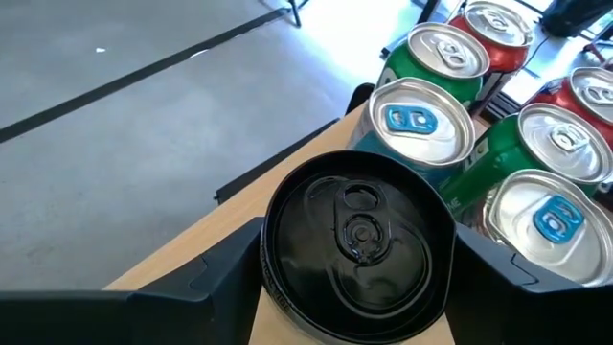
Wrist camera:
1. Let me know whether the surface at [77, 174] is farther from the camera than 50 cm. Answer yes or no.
yes
